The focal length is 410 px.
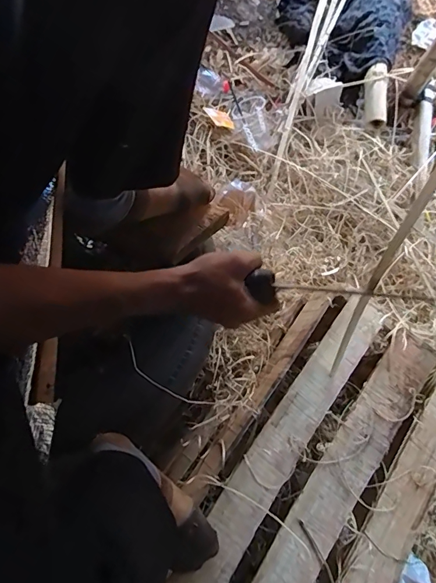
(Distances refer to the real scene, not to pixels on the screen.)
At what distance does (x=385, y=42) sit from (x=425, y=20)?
265mm

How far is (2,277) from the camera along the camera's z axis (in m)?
0.343

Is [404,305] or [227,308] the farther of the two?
[404,305]

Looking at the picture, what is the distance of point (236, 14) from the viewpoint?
1.318 m

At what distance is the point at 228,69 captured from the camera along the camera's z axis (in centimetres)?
126.5

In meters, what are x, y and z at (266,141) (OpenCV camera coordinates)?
(0.137, -0.416, 1.154)

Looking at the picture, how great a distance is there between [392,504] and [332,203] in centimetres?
72.4

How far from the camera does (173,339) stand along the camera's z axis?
654mm

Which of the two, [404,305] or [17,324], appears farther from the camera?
[404,305]

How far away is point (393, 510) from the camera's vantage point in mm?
679

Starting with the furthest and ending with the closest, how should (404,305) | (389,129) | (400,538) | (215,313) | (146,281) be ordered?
(389,129), (404,305), (400,538), (215,313), (146,281)

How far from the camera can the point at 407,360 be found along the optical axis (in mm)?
741

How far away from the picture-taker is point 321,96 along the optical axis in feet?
3.800

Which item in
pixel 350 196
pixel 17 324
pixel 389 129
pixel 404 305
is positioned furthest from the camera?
pixel 389 129

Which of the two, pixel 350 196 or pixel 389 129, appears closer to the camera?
pixel 350 196

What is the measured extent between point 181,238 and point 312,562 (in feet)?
1.776

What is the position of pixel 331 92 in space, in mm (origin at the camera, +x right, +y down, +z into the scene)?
(320, -558, 1165)

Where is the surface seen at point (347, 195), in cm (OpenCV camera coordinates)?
(34.4, -25.4, 109.4)

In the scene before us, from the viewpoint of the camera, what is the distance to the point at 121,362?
0.701m

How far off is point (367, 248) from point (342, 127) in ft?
1.230

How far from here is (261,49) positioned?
4.251ft

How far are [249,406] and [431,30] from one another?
1326 mm

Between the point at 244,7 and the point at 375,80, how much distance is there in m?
0.510
